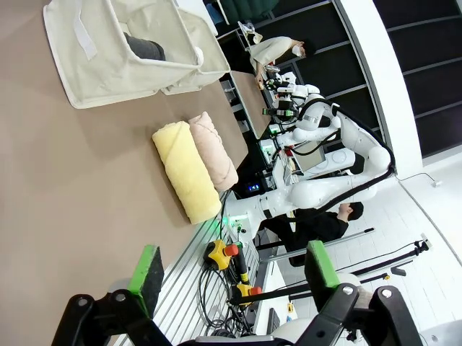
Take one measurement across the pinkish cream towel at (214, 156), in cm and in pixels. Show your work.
True size ~ 21.2 cm
Opposite edges: (196, 116), (229, 188)
Size in pixels = sqrt((229 - 196)**2 + (188 - 116)**2) = 79 px
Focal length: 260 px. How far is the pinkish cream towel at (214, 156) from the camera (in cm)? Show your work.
Distance from the camera = focal length * true size / size in pixels = 260 * 21.2 / 79 = 69.8 cm
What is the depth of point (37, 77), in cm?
28.5
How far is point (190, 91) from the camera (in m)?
0.785
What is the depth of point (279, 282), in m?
1.318
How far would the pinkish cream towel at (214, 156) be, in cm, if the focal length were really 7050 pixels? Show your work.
Distance from the camera = focal length * true size / size in pixels = 7050 * 21.2 / 79 = 1891.9 cm
